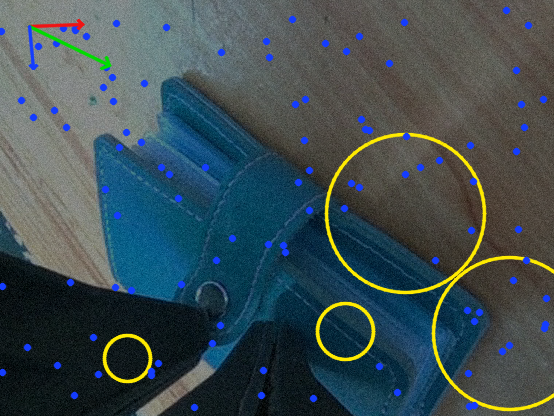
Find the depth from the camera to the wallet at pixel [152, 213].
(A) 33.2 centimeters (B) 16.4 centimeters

B

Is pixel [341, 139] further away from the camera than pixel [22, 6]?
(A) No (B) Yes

A

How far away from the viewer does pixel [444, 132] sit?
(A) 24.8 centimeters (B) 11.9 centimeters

B

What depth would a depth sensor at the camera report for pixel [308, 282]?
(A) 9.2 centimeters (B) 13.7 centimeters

B

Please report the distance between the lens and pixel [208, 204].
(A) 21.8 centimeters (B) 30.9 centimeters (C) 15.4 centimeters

C

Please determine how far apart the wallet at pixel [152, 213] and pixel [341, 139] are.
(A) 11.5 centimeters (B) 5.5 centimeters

B

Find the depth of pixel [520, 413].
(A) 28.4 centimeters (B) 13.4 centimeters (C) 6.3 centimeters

B

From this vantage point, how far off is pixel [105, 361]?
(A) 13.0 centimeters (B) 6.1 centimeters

A

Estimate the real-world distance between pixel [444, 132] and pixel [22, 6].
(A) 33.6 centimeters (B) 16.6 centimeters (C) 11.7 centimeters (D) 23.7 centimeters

B

